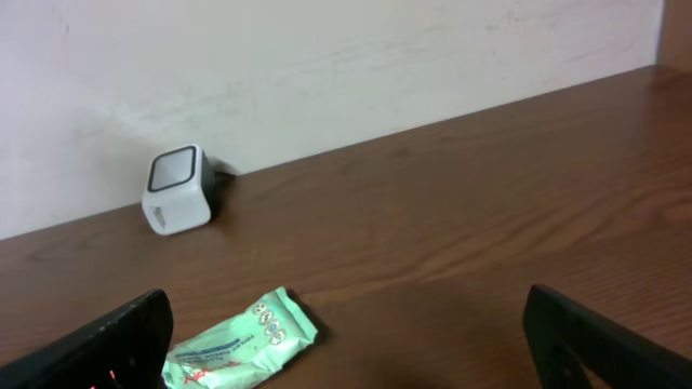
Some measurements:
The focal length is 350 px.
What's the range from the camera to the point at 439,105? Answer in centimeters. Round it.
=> 58
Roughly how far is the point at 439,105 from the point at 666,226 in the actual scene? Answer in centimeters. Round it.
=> 35
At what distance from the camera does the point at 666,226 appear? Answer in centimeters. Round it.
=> 29
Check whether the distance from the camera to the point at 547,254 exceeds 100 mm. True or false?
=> true
